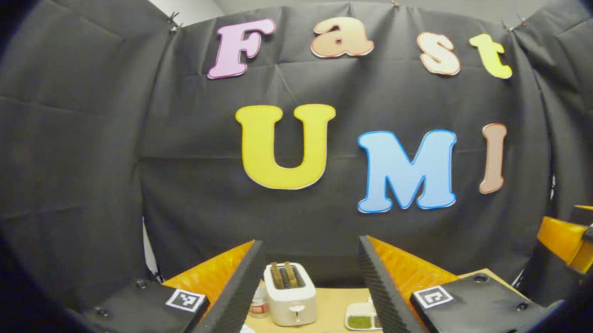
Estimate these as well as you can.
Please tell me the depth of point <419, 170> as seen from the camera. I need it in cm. around 63.7 cm
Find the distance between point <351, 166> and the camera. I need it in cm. around 68.1 cm
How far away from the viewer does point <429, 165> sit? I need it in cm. around 62.9 cm
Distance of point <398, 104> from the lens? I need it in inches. around 25.2 in
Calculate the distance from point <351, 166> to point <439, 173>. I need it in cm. around 31.2 cm
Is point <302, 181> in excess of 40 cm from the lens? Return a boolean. true
